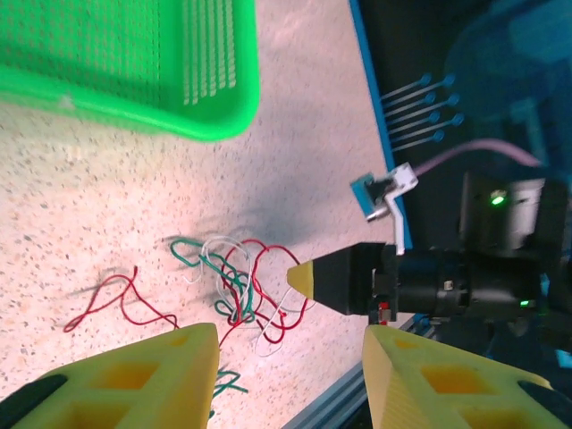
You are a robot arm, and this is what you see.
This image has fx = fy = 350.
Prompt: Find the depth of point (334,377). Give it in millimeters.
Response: 464

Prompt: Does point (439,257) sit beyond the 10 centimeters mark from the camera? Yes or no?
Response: Yes.

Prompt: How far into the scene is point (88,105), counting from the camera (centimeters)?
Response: 20.4

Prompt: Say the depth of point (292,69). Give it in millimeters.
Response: 511

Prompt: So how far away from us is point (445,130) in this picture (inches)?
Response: 25.2

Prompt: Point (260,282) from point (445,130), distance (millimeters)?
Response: 466

